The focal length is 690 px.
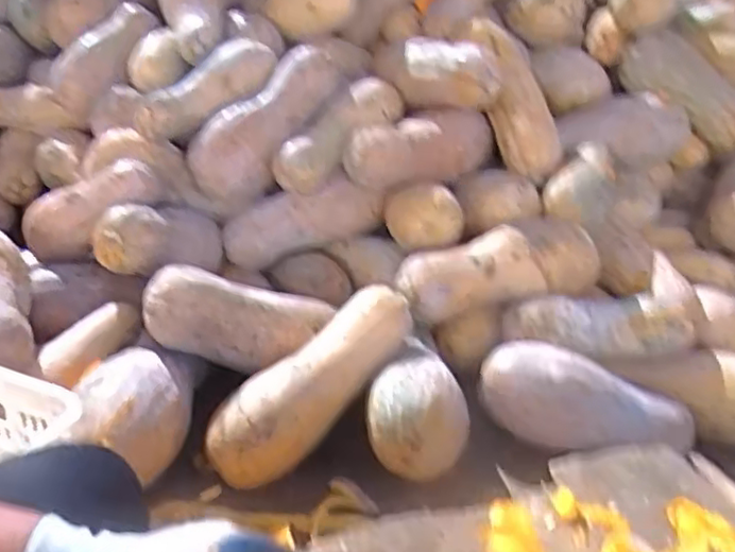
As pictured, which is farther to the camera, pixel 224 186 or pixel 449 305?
pixel 224 186

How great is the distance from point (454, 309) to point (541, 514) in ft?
1.959

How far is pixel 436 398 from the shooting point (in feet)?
3.430

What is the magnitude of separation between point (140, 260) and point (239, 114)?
1.170ft

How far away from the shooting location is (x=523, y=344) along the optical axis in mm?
1177

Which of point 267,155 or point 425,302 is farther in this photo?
point 267,155

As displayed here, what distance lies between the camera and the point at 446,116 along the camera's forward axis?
149.1 centimetres

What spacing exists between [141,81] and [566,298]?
964mm

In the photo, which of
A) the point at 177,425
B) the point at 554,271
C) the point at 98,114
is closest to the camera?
the point at 177,425

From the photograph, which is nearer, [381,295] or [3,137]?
[381,295]

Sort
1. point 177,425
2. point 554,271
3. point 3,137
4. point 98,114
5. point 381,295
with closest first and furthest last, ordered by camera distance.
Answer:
1. point 177,425
2. point 381,295
3. point 554,271
4. point 98,114
5. point 3,137

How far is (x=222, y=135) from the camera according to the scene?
134.9cm

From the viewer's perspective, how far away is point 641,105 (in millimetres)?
1703

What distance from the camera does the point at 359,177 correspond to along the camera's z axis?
4.506 feet

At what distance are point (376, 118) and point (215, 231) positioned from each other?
15.97 inches

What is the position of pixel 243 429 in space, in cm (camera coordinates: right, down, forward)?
(-17.7, 22.0, 98.8)

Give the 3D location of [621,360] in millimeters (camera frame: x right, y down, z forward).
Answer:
(464, 154, 1257)

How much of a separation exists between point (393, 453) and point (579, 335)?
1.405ft

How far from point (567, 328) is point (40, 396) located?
0.875 meters

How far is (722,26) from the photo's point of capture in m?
1.917

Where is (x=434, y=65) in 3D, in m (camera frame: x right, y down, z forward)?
(0.141, -0.442, 1.446)

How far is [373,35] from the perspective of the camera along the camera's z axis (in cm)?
158.9

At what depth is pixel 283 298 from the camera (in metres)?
1.230
